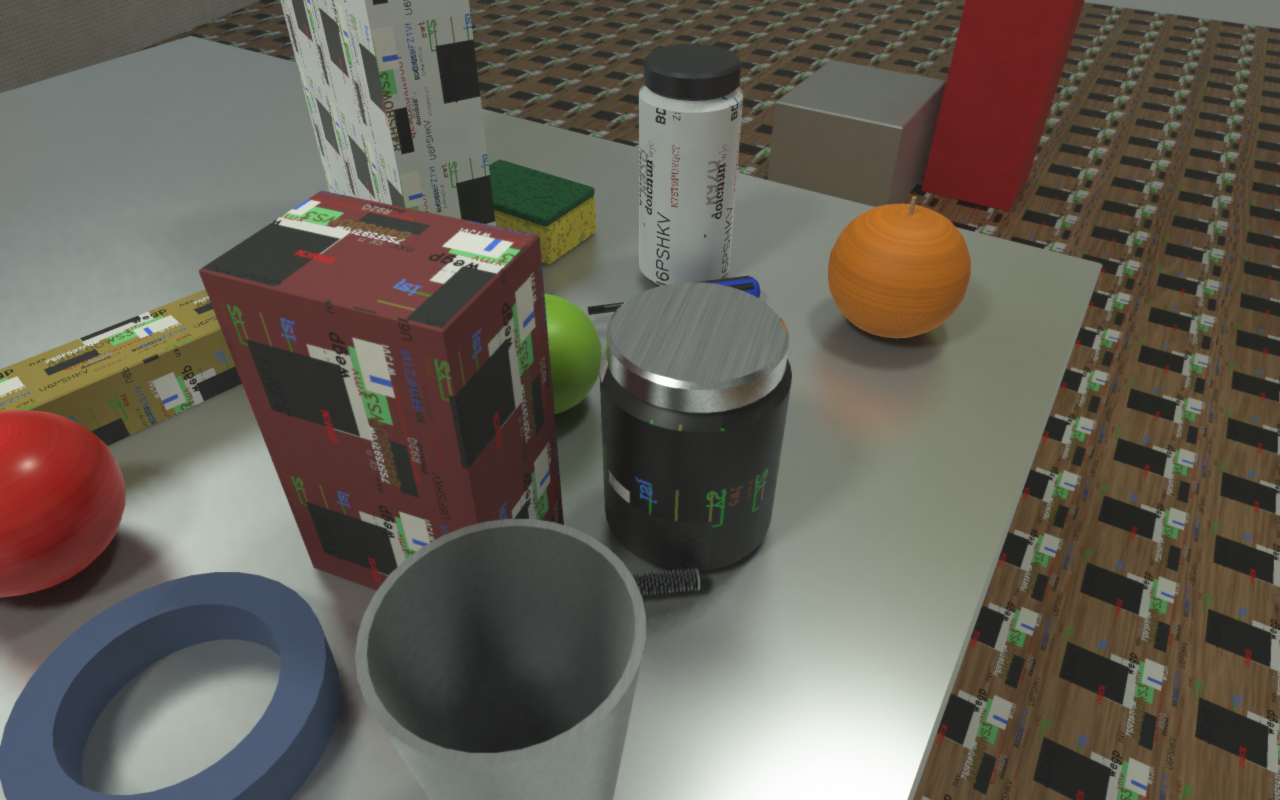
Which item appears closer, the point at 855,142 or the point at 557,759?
the point at 557,759

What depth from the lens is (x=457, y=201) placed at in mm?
457

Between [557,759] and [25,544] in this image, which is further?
[25,544]

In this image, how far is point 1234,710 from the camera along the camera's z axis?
1192 mm

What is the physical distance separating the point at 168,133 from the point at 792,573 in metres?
0.699

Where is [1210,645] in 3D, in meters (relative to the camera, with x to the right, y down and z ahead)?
(0.866, 0.373, 1.274)

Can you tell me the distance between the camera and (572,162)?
0.710 meters

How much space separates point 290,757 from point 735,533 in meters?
0.189

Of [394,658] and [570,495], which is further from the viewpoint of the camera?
[570,495]

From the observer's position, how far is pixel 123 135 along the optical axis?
29.64 inches

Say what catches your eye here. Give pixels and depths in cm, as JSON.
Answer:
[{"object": "jar", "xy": [688, 162], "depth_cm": 49.2}]

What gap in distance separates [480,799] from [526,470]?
141mm

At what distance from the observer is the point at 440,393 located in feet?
0.884

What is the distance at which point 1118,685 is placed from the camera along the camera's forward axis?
1.222 meters

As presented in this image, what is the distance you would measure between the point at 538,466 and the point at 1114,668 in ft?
4.011

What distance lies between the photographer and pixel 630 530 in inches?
14.51

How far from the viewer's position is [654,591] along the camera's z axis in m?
0.360

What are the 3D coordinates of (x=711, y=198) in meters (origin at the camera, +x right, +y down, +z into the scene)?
(0.043, -0.122, 0.510)
